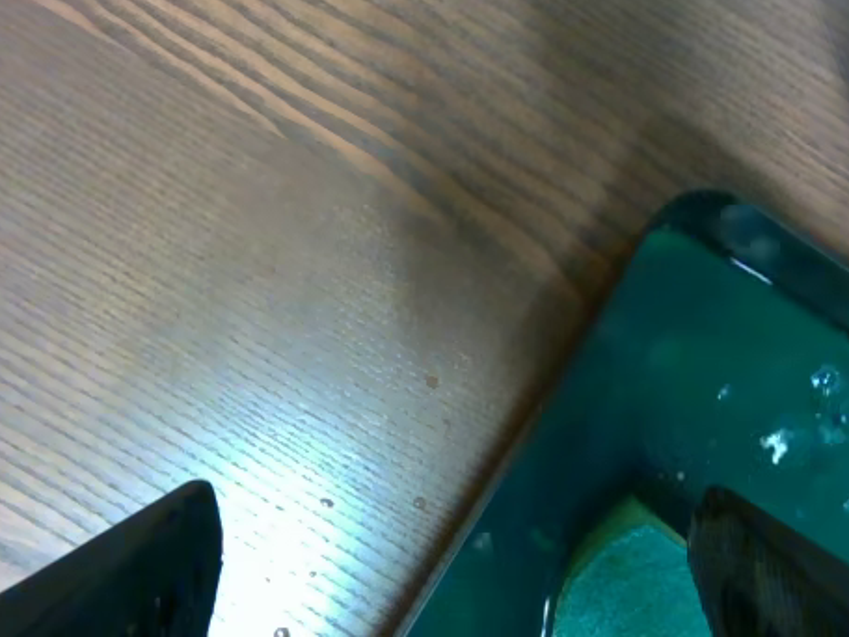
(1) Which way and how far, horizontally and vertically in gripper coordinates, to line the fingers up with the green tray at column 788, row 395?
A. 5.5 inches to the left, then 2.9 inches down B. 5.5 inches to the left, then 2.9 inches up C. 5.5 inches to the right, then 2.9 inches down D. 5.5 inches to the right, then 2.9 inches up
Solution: C
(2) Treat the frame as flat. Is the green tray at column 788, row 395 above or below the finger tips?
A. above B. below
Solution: A
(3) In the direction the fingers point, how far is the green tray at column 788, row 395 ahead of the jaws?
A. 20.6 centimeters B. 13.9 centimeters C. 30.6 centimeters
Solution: B
